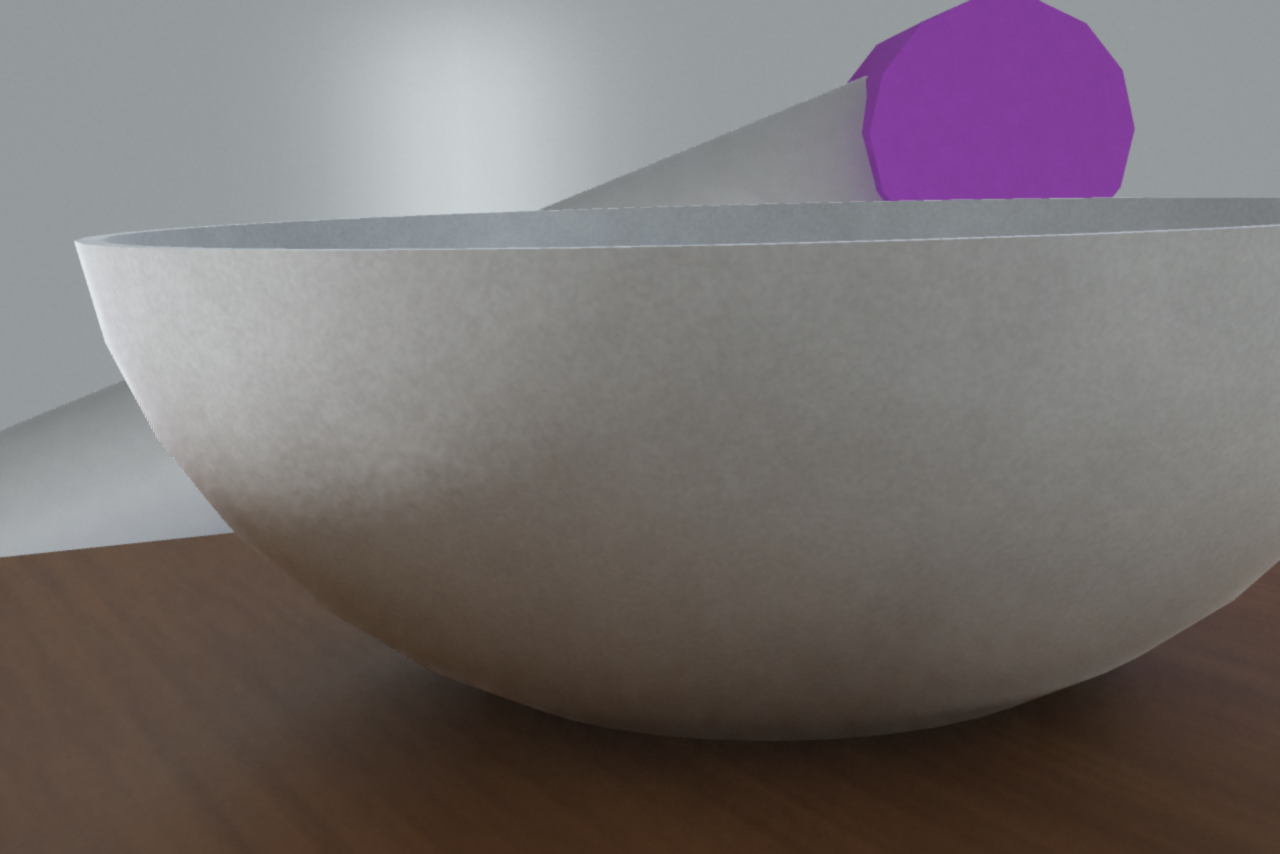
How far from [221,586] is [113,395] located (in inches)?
18.88

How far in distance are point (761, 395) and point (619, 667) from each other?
44 mm

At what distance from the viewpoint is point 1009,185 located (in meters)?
0.742

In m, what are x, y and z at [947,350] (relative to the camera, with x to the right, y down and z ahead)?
(0.028, -0.007, 0.176)

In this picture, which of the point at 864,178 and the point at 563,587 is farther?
the point at 864,178

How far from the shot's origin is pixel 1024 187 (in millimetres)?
742

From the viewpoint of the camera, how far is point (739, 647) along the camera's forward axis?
0.657ft

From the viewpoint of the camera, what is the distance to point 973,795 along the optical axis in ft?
0.686

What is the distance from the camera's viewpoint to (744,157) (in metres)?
0.765

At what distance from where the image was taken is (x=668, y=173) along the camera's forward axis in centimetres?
77.2

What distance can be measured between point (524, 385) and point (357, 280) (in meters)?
0.020

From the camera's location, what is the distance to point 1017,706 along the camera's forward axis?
0.796 ft

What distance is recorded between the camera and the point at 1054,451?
0.602ft

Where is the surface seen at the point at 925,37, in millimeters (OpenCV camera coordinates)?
(110, -150, 733)

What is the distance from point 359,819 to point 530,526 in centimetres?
4.1

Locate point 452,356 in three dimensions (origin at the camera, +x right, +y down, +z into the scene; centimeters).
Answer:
(-1.8, -0.7, 18.3)

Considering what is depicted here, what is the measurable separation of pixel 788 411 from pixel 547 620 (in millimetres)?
40

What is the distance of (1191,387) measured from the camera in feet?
0.608

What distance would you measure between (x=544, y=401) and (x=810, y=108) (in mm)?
612

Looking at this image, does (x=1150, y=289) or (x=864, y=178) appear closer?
(x=1150, y=289)
